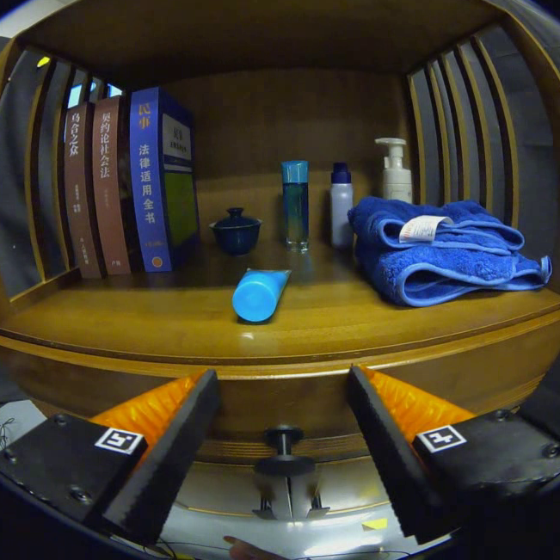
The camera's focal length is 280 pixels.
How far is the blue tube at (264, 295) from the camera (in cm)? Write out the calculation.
Physical span ≈ 3.1 cm
Edges: (237, 284), (279, 301)
Apparent span = √((279 − 237)² + (301 − 284)²) = 45 px
Depth = focal length × physical span ÷ apparent span = 280 × 3.1 ÷ 45 = 19.3 cm
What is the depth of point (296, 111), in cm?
43.3
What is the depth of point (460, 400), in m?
0.151
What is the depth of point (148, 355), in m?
0.151
